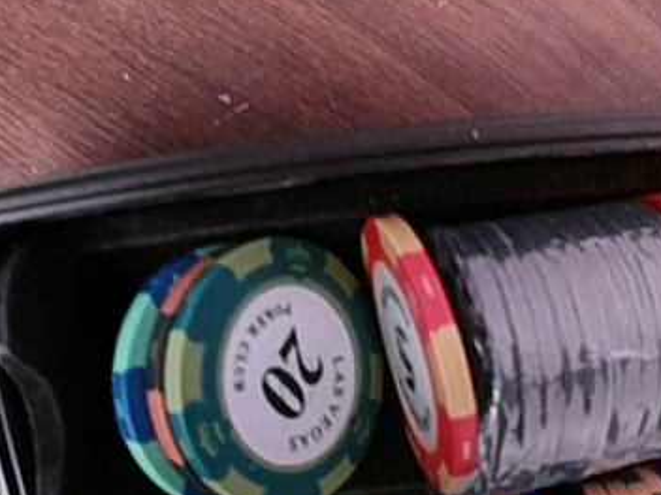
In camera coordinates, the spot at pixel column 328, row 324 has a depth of 10 cm.
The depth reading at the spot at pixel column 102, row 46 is 11 cm.
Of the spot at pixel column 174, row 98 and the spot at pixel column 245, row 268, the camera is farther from the spot at pixel column 174, row 98.
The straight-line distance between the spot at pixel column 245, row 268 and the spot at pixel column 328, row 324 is 2 cm.
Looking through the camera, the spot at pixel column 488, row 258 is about 8 cm away.
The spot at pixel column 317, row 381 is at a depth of 9 cm.
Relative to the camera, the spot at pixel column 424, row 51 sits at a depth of 11 cm.
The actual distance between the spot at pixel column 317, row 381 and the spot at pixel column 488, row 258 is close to 3 cm.
